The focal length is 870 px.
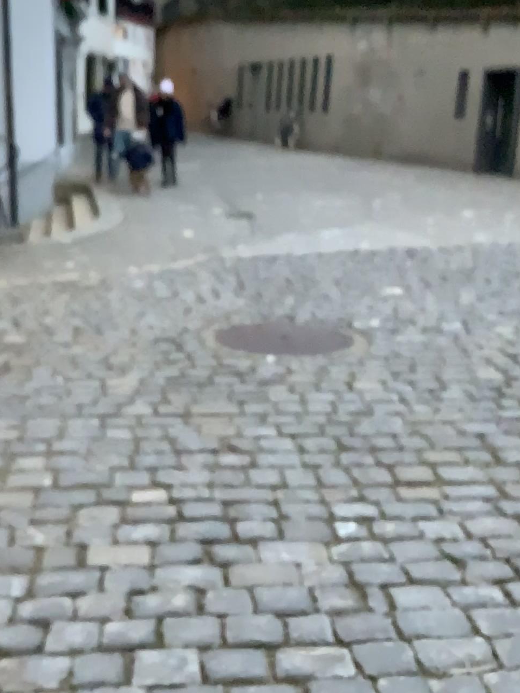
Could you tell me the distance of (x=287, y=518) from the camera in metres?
2.76

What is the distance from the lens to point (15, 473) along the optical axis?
3.00m

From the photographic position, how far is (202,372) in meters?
4.14

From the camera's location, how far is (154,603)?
2.28 meters

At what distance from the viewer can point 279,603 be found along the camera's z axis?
2.30 m

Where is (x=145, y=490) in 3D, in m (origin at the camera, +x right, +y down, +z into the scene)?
(-0.38, 0.48, 2.92)

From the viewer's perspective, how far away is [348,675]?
2.03 metres

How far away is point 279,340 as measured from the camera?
4751 mm

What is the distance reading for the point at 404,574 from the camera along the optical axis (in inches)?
96.4

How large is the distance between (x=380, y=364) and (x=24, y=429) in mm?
1818

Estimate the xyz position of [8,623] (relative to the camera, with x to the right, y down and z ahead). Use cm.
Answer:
(-62, 68, 217)

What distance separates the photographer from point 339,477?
3058 mm

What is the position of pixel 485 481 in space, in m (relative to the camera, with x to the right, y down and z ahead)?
(0.76, 0.45, 3.02)
